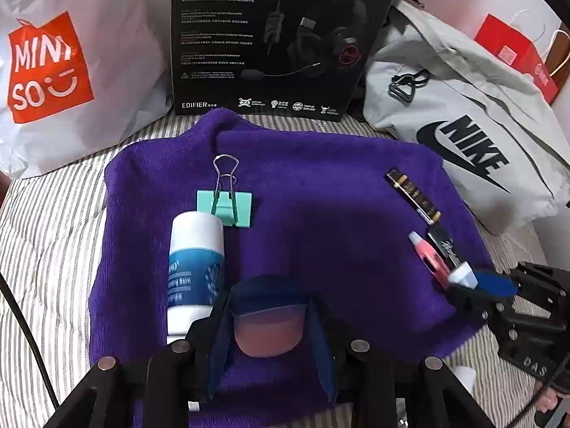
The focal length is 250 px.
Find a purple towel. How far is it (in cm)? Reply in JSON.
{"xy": [314, 213], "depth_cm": 21.3}
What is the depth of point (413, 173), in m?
0.25
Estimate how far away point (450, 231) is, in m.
0.23
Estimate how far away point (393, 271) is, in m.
0.20
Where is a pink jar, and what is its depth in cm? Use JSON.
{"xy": [269, 331], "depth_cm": 10.0}
